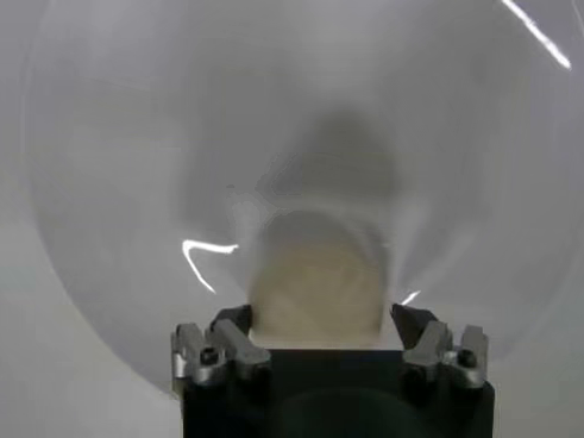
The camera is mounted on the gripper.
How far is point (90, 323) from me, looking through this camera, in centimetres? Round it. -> Somewhere near 25 cm.
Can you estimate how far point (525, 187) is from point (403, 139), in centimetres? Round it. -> I'd say 8 cm.
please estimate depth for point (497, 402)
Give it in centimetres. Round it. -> 26 cm, roughly.
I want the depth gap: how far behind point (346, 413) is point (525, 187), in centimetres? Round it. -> 11 cm behind.
